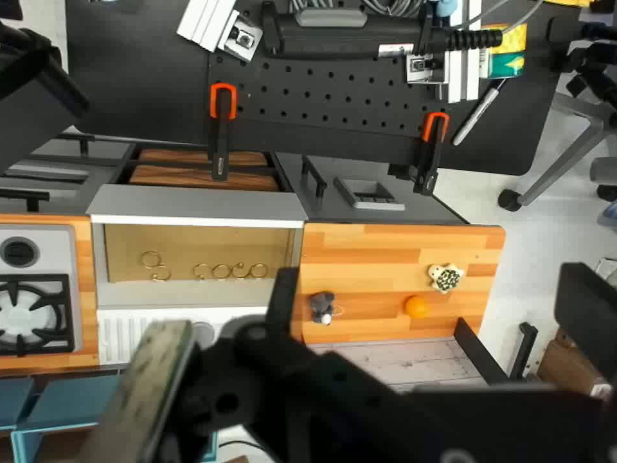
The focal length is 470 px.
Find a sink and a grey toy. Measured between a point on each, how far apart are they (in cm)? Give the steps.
Sink: pixel (171, 295), depth ≈ 85.6 cm
Grey toy: pixel (321, 307), depth ≈ 85.7 cm
Difference across the image ≈ 27.1 cm
Depth difference = 85.7 - 85.6 = 0.1 cm
Distance = √(difference across the image² + depth difference²) = √(27.1² + 0.1²) = 27.1 cm
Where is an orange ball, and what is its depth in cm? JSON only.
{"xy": [417, 307], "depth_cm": 91.8}
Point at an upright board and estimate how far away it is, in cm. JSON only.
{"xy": [391, 361], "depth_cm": 93.1}
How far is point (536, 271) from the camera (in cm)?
190.3
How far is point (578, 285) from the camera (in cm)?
14.7
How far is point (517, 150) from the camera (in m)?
0.694
